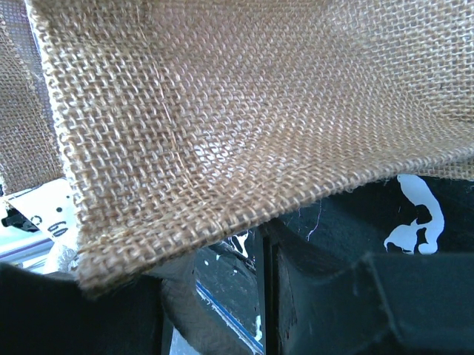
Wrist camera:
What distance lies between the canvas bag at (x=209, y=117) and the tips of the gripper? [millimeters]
Close to 84mm.
